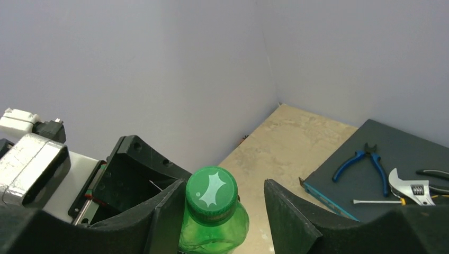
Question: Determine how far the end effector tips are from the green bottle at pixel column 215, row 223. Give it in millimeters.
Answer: 23 mm

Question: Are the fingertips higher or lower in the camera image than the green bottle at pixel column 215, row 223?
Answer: Higher

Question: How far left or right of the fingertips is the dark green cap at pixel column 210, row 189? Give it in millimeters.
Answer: Left by 8 mm

